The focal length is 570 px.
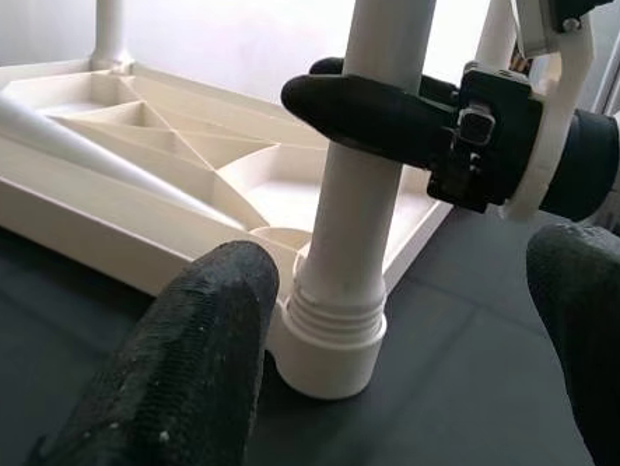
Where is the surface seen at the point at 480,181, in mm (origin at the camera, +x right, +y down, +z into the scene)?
(72, -22, 236)

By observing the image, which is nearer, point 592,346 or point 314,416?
point 592,346

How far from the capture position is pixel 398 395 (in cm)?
32.5

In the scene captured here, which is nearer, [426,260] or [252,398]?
[252,398]

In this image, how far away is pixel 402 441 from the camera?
0.294 metres

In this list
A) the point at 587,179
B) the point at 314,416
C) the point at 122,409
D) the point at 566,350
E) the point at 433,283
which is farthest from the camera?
the point at 433,283

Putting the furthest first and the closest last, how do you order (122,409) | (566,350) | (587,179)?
(587,179) > (566,350) > (122,409)

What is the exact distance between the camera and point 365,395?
0.322 m

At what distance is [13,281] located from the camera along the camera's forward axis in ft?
1.129

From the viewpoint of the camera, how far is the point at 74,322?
322 mm

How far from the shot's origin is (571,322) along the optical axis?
82 millimetres

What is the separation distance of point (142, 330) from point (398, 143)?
0.178 meters

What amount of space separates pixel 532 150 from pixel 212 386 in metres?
0.191

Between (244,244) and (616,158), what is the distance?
19.0cm

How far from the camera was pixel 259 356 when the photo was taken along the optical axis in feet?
0.309

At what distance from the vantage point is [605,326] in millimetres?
73

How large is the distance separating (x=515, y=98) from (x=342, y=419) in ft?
0.601

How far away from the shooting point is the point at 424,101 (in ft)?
0.762

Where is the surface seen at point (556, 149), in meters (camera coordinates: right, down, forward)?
(0.099, -0.034, 0.219)

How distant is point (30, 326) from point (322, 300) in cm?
15.5

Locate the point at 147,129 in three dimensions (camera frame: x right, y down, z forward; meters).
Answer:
(-0.127, -0.082, 0.459)

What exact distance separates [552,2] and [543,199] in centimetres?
8.1

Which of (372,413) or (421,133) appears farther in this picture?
(372,413)
